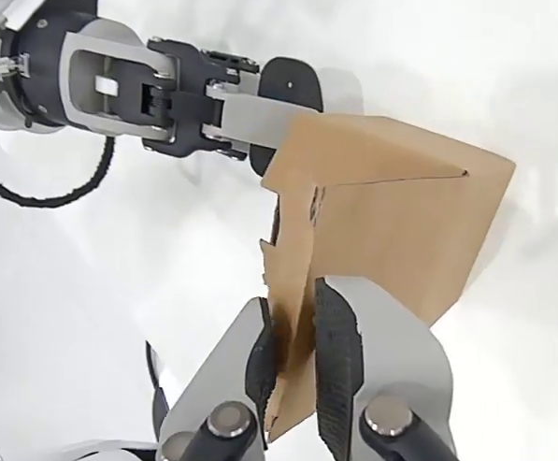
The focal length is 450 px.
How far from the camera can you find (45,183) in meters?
0.488

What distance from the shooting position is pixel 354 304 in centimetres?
10.3

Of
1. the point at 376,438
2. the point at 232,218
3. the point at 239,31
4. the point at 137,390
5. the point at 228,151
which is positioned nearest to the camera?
the point at 376,438

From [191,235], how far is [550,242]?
0.872 feet

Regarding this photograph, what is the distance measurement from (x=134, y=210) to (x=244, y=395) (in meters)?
0.349

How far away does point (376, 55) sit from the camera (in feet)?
0.848

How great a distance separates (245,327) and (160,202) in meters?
0.298

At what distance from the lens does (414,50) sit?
244mm

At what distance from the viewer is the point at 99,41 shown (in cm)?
22.3

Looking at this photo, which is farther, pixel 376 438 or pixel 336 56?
pixel 336 56

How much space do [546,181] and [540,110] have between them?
33mm

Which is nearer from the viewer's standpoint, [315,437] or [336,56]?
[336,56]

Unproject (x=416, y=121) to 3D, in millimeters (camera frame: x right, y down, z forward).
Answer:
(72, -59, 249)

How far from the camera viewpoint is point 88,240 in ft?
1.524

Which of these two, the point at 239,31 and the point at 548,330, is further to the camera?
the point at 239,31

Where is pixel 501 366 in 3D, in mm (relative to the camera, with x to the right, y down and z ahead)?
(124, 77, 234)

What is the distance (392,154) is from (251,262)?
0.212 metres

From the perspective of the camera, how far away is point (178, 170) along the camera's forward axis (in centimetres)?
37.3

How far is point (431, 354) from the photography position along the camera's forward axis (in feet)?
0.293

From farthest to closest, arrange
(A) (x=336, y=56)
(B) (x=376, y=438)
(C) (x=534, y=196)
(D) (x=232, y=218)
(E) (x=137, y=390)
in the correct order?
(E) (x=137, y=390)
(D) (x=232, y=218)
(A) (x=336, y=56)
(C) (x=534, y=196)
(B) (x=376, y=438)

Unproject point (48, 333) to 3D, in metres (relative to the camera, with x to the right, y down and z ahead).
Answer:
(-1.040, 0.466, 2.066)

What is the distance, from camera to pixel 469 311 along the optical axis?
24.3cm

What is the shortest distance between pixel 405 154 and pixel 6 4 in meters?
0.228
